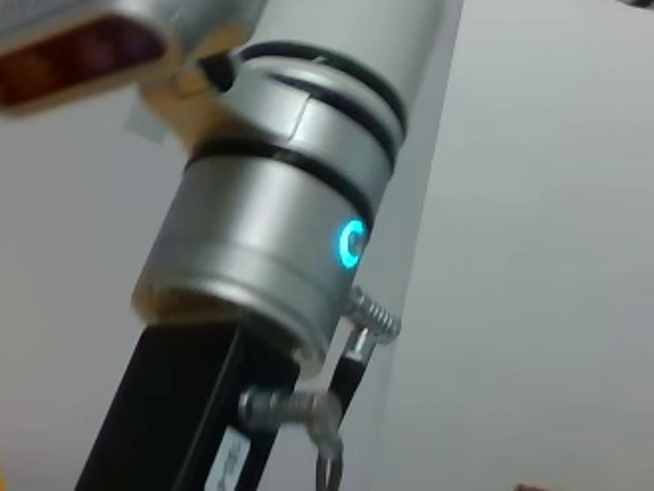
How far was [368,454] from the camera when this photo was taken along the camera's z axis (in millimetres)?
876

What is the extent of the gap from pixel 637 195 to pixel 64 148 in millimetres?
2134

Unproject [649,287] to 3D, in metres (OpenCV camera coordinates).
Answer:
(0.731, 0.095, 2.848)

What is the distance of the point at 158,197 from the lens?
2.815 ft

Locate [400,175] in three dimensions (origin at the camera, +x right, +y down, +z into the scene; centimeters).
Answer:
(5.2, -5.0, 87.2)

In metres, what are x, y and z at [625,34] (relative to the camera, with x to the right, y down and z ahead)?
(0.645, -0.459, 2.712)

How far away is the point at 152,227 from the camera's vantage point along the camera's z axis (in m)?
0.859

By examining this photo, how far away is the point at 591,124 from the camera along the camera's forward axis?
275.5cm

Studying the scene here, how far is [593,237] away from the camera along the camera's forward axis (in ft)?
9.248

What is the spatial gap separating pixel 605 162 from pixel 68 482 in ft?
6.896

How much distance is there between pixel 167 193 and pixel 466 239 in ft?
6.501

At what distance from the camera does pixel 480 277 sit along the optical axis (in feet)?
9.238

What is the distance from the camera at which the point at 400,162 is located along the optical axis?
87.2 cm

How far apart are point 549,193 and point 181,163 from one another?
6.635 feet

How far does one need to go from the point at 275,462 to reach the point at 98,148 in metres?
0.260

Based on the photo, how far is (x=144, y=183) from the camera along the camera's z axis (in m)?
0.857

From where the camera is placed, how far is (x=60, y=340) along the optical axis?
2.819 ft

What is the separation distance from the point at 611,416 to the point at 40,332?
2241mm
